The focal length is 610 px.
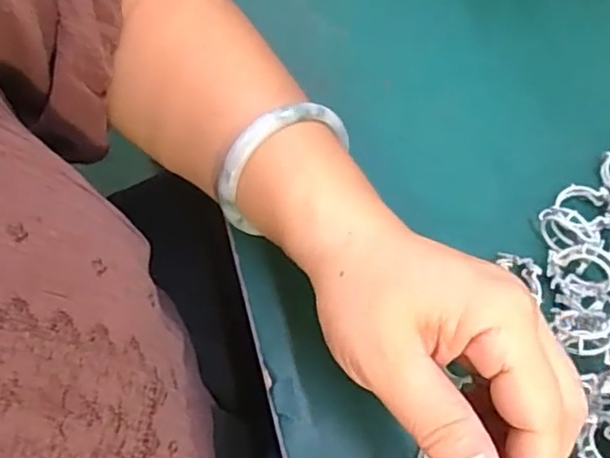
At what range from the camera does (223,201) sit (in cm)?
27.3

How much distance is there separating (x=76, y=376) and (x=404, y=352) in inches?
4.28

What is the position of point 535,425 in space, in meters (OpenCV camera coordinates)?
(0.074, 0.063, 0.200)

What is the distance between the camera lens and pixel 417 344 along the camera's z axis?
0.207 m

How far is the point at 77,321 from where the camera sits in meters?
0.209

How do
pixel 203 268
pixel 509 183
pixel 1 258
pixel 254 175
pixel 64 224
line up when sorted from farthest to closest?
pixel 203 268 → pixel 509 183 → pixel 254 175 → pixel 64 224 → pixel 1 258

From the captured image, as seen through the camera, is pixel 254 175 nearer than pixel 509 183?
Yes

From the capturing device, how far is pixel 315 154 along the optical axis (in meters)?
0.262

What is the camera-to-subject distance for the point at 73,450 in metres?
0.199

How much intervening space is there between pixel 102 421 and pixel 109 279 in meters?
0.050

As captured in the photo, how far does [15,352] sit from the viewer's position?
0.189 metres

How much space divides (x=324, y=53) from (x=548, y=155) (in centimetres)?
14.4

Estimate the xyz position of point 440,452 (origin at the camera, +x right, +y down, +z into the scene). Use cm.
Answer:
(4.3, 7.1, 20.0)

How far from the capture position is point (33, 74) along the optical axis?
27.1 cm

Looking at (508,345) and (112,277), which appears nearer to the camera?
(508,345)

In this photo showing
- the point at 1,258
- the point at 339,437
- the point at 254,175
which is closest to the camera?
the point at 1,258

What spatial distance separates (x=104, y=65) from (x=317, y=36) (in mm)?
147

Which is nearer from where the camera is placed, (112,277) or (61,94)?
(112,277)

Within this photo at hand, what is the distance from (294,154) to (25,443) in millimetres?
144

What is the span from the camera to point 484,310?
0.204 m

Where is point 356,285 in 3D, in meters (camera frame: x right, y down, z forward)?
(0.018, 0.020, 0.220)

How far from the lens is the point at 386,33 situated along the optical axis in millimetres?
380

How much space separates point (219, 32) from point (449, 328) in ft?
0.556
